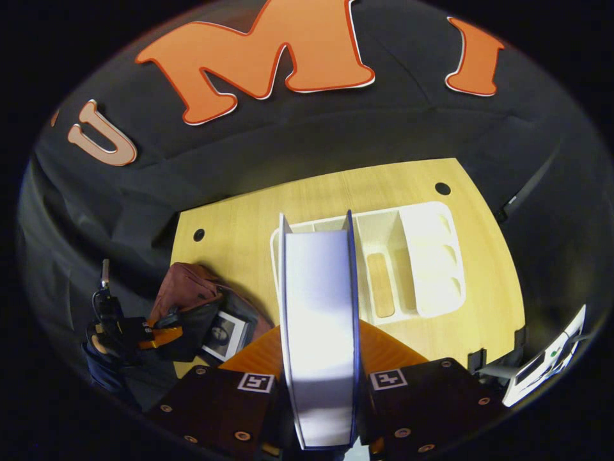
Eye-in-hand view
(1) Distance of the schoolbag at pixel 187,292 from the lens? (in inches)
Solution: 17.1 inches.
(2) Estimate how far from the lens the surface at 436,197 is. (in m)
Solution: 0.522 metres.
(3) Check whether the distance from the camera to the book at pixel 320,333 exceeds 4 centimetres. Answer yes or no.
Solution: Yes.
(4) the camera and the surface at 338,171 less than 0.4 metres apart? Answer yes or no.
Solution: No.
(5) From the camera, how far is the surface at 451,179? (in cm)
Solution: 53.2 centimetres.
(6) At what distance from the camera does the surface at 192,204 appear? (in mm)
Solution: 669 millimetres.
